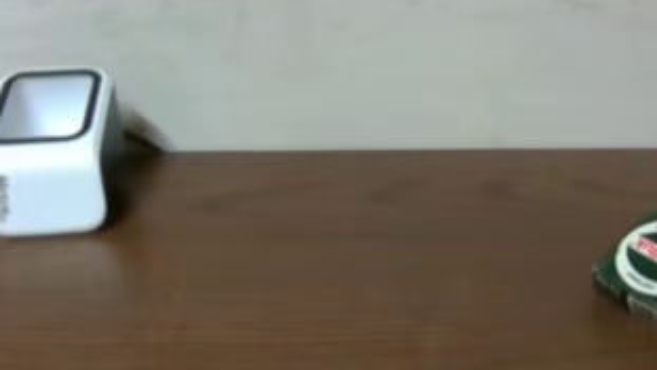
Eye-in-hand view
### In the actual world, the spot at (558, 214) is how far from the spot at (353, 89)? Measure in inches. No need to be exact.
Roughly 8 in

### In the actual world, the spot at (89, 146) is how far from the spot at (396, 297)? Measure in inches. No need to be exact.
Roughly 9 in

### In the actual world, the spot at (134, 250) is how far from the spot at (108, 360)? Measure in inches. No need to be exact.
Roughly 5 in

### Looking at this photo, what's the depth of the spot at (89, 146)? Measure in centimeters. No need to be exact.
Roughly 48 cm

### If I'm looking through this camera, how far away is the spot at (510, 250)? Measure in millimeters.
Roughly 454 mm

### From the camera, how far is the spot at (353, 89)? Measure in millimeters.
Roughly 587 mm

